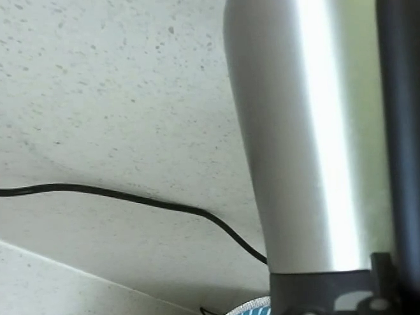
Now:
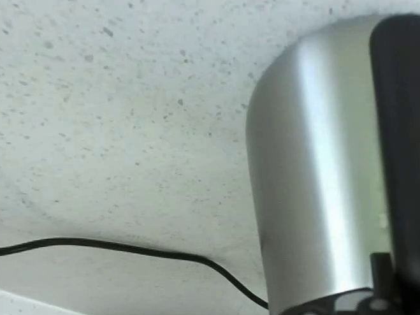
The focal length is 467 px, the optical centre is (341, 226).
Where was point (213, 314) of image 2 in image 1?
[217, 277]
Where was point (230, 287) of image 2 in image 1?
[232, 246]
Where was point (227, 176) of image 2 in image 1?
[222, 116]
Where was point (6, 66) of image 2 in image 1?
out of view
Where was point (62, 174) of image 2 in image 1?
[62, 112]
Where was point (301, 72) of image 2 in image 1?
out of view
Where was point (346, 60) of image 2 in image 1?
out of view
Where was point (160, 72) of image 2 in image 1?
out of view
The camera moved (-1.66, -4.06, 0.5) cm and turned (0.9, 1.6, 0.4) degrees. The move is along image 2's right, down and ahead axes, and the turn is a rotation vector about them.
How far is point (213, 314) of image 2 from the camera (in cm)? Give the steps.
Match in image 1: (217, 277)
Lens distortion: small
With the camera's turn undone = (217, 277) rotated by (-0.9, -1.6, -0.4) degrees = (203, 286)
Disparity in y = 286 - 314 = -28 px
Pixels from centre = 286 - 226 = 60 px
Depth = (focal length * move down - pixels from centre * move ahead) / disparity = (467 * (-4.06) - 60 * 0.5) / (-28) = (-1896.02 - 30) / (-28) = -1926.02 / (-28) = 68.8 cm
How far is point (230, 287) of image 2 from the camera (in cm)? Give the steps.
Match in image 1: (232, 246)
Lens distortion: small
With the camera's turn undone = (232, 246) rotated by (-0.9, -1.6, -0.4) degrees = (218, 254)
Disparity in y = 254 - 287 = -33 px
Pixels from centre = 254 - 226 = 28 px
Depth = (focal length * move down - pixels from centre * move ahead) / disparity = (467 * (-4.06) - 28 * 0.5) / (-33) = (-1896.02 - 14) / (-33) = -1910.02 / (-33) = 57.9 cm
